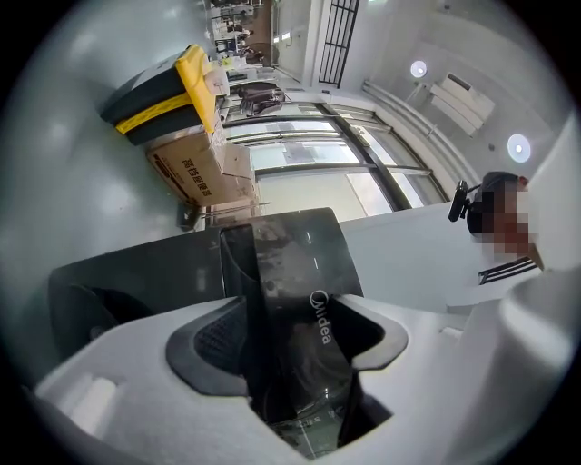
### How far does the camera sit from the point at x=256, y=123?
2251 mm.

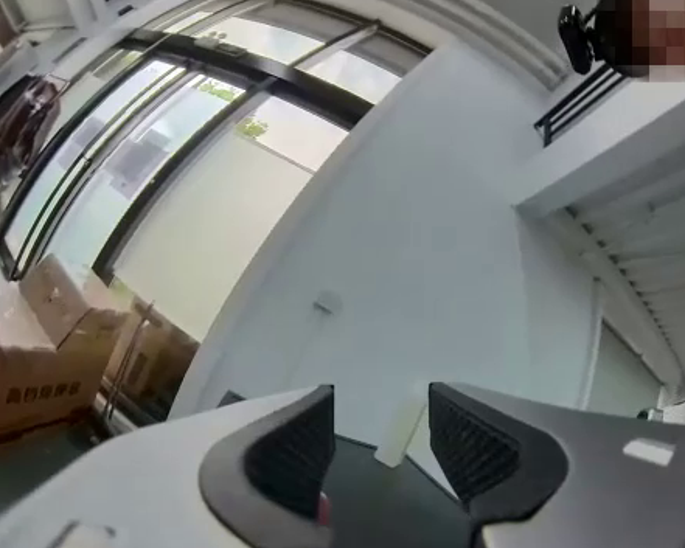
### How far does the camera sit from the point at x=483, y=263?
1149 mm.

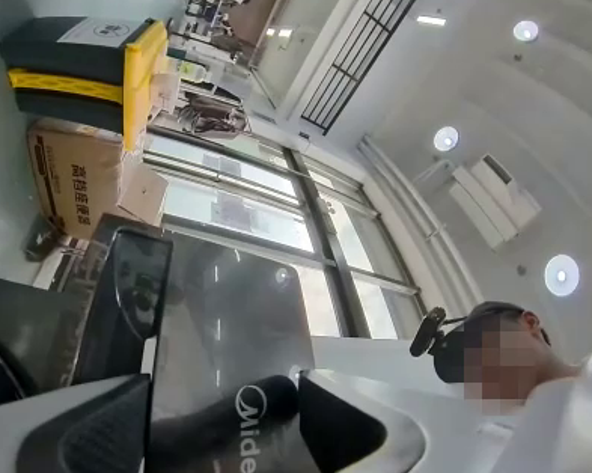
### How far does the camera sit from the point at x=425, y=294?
3483 mm.

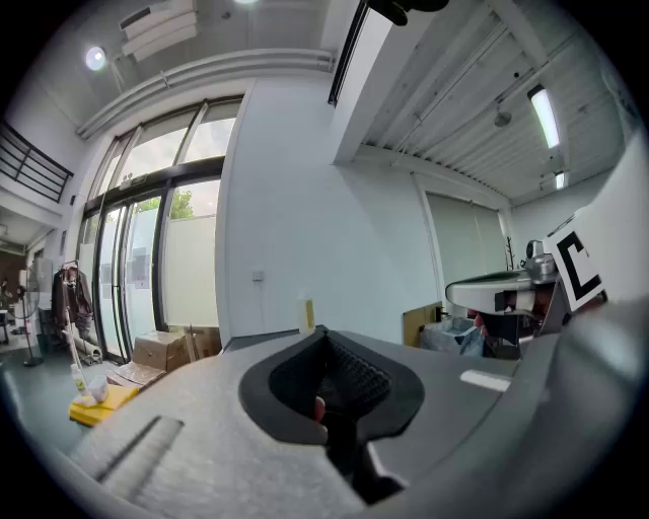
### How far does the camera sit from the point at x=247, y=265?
1197 mm.

